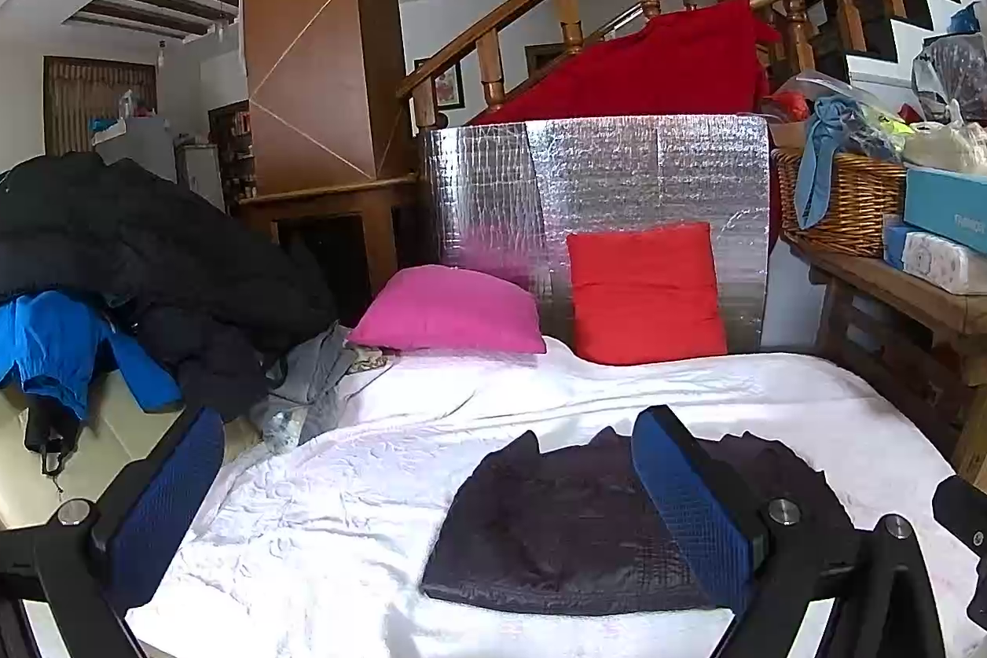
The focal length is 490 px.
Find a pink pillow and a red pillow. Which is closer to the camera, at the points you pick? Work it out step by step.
Pink pillow: at (428, 306), depth: about 99.9 cm
Red pillow: at (647, 295), depth: about 112.4 cm
Depths: 99.9 < 112.4
Answer: pink pillow
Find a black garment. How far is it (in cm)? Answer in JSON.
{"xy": [564, 533], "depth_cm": 46.4}
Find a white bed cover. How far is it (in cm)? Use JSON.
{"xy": [289, 593], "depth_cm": 48.0}
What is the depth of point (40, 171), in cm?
65.4
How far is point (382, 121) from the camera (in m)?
1.27
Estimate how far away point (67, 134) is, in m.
3.53
